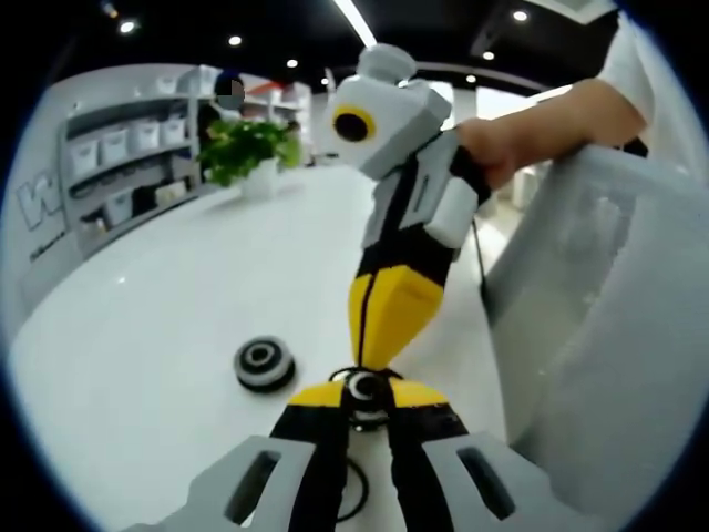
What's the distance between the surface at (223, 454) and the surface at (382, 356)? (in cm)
11.7 cm
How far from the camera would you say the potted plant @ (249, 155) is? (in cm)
59.9 cm
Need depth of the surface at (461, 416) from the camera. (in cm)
11.7 cm
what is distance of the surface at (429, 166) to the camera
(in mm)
115 mm
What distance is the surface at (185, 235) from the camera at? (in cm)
45.8 cm
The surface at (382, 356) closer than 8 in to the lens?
yes
